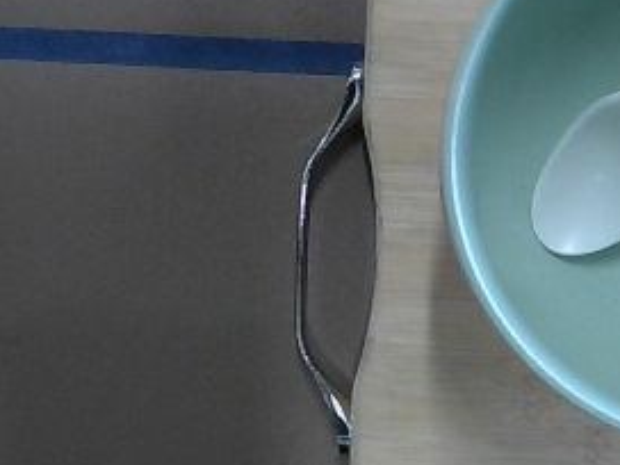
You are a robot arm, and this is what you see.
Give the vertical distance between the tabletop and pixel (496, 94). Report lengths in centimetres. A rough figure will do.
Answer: 7 cm
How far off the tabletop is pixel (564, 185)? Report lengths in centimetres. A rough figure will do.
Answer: 4 cm
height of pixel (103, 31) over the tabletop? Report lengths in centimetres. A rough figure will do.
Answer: 0 cm
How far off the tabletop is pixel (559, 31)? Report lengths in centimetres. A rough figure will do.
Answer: 6 cm
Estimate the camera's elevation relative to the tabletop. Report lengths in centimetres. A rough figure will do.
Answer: 33 cm
